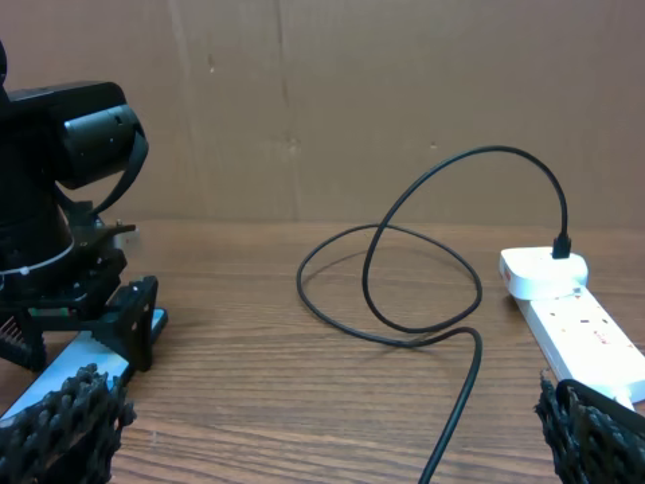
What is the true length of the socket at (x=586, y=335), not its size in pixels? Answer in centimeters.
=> 10.6 centimeters
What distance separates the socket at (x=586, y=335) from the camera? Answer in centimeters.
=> 34.7 centimeters
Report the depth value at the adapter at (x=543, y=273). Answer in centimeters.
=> 38.7 centimeters
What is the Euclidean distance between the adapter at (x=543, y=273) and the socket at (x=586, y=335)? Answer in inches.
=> 2.5 inches
